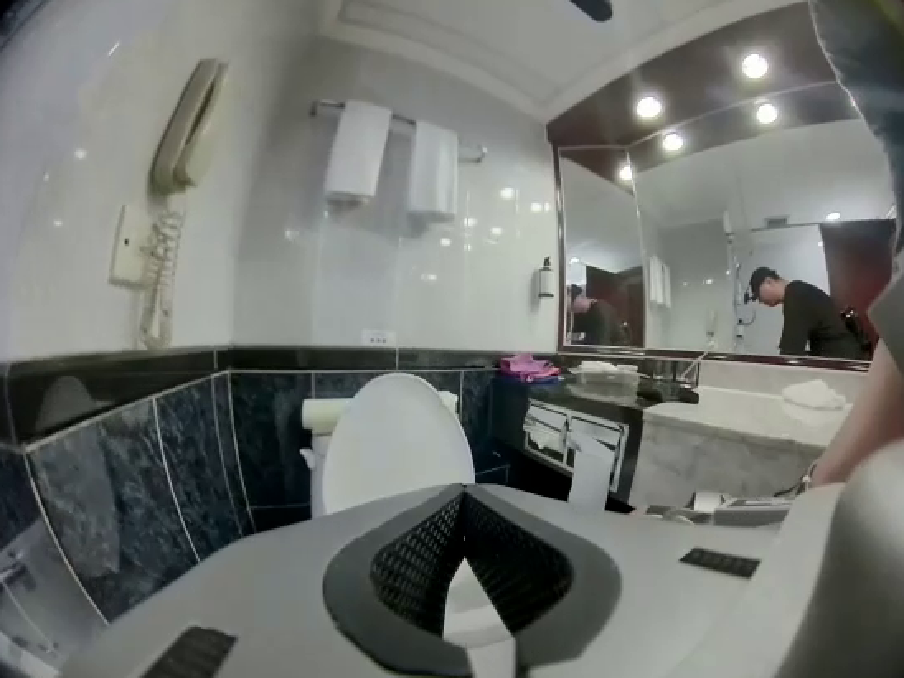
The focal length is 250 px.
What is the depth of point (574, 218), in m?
1.040
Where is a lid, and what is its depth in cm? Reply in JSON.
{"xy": [393, 436], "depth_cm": 53.2}
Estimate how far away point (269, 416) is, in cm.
56.7
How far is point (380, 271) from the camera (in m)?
0.684
